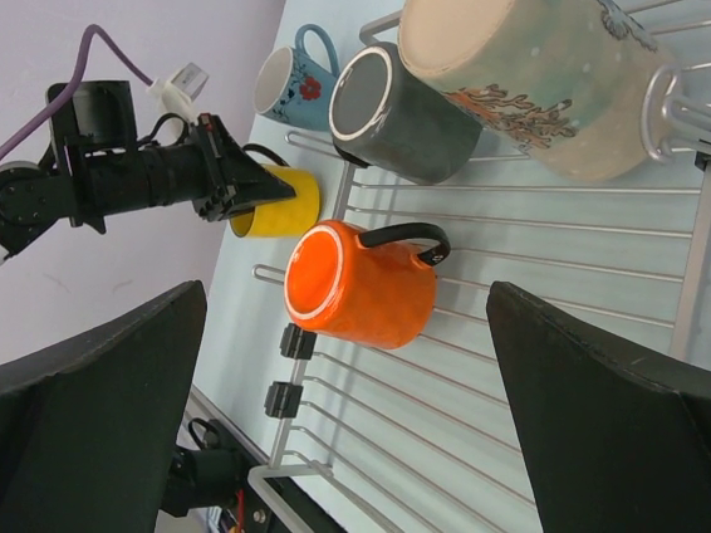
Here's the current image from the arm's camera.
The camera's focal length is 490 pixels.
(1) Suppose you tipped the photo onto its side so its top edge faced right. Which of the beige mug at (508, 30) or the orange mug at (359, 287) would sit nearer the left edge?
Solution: the orange mug
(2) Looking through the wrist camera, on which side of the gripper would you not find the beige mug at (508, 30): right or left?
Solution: left
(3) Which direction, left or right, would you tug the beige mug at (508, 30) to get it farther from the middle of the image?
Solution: right
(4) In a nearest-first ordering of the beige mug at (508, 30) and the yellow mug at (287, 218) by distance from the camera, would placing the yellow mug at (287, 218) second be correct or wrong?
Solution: correct
